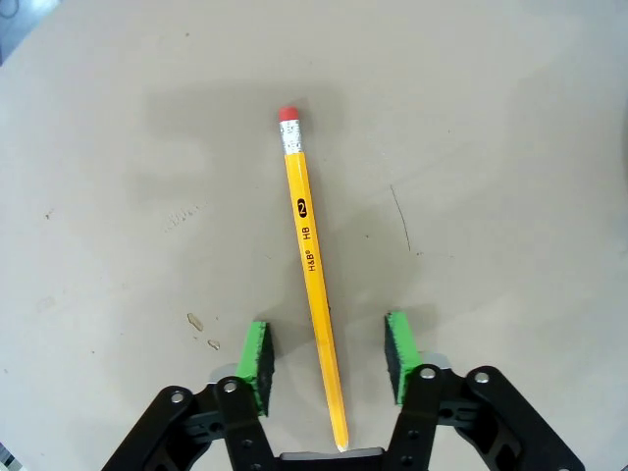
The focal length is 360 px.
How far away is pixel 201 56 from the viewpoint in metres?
0.122

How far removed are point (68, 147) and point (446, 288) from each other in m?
0.185

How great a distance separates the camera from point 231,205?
140mm

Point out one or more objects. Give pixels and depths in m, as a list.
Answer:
- yellow pencil [311, 256]: 0.141 m

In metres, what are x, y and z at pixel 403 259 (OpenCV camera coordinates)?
(0.038, 0.008, 0.147)

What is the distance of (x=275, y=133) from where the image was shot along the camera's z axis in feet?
0.433

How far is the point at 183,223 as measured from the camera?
0.143 m

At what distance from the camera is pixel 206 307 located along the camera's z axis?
15.4 centimetres

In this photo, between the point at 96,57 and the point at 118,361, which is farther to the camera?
the point at 118,361

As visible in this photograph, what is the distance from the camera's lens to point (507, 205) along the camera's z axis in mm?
139

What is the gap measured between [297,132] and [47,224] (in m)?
0.132

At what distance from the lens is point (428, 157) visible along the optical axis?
134mm

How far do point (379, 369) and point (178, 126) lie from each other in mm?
142

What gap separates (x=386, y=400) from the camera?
0.170 meters

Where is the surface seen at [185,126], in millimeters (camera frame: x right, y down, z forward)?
(-51, -45, 131)

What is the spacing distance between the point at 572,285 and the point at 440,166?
101 millimetres

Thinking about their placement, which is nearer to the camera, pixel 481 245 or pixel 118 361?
pixel 481 245

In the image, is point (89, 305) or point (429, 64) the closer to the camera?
point (429, 64)
